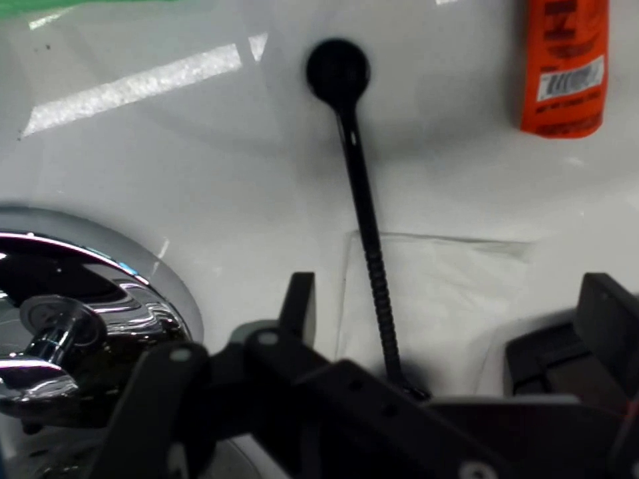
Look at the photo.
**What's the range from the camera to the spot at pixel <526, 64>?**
I'd estimate 155mm.

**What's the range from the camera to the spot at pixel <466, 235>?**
I'd estimate 207mm.

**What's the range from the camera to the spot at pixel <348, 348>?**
I'd estimate 249mm.

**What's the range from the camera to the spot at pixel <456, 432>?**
I'd estimate 75mm.

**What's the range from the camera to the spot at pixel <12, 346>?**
I'd estimate 227mm.

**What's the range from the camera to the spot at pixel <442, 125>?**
I'd estimate 178mm.

